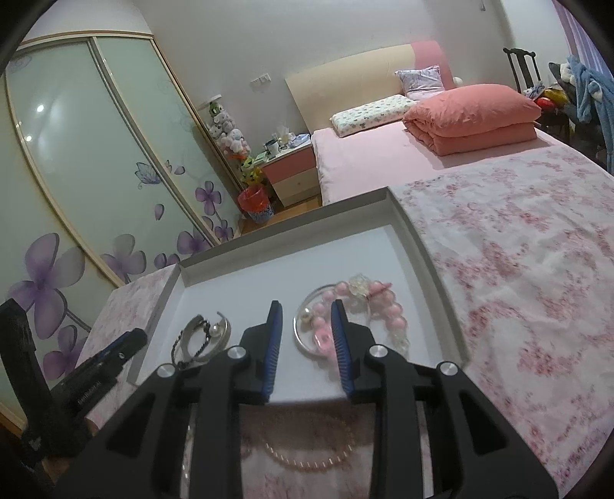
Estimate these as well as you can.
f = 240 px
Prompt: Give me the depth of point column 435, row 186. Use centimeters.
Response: 26.5

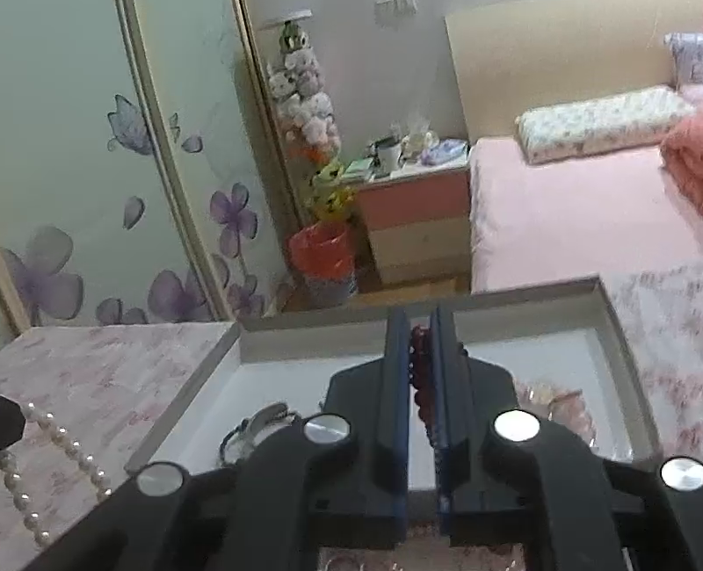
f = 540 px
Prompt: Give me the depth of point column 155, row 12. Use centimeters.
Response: 157.0

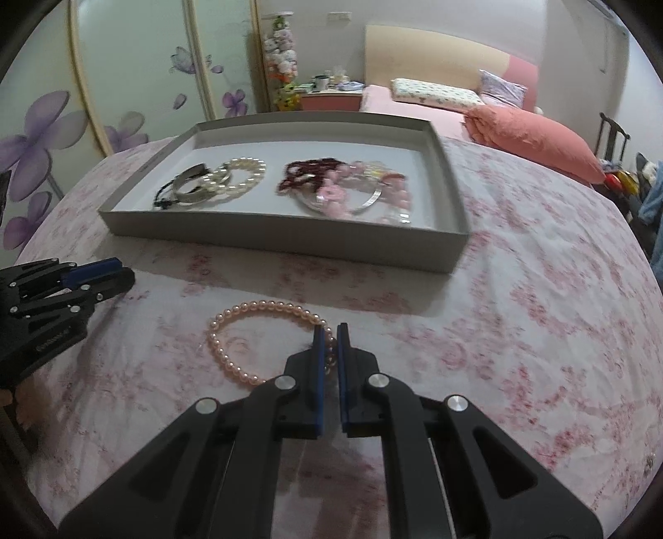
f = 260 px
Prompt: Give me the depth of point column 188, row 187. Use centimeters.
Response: 23.2

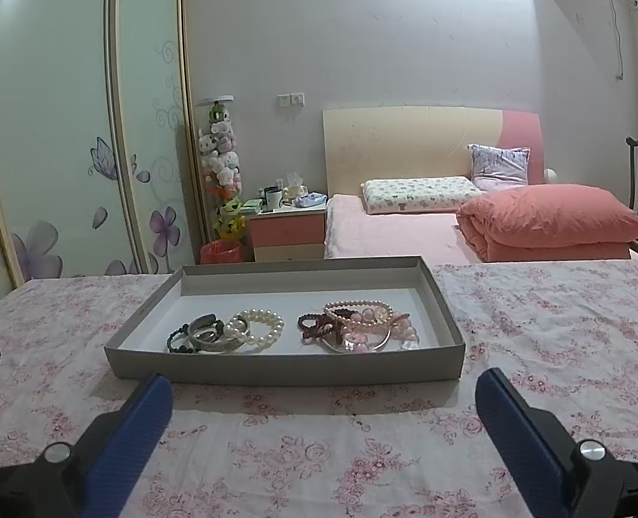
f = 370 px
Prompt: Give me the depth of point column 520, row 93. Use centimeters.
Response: 204.4

